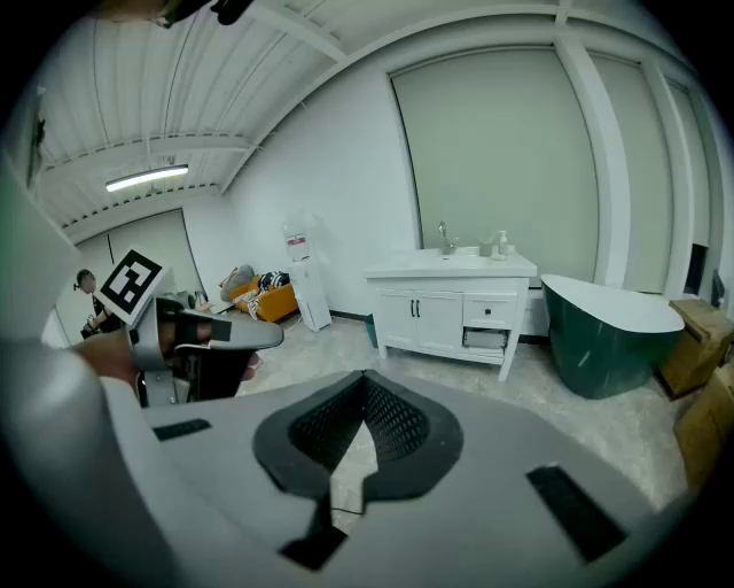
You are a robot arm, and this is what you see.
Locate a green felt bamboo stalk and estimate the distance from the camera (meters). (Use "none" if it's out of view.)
none
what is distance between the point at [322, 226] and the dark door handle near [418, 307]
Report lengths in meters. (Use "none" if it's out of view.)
1.44 metres.
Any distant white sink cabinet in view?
Yes.
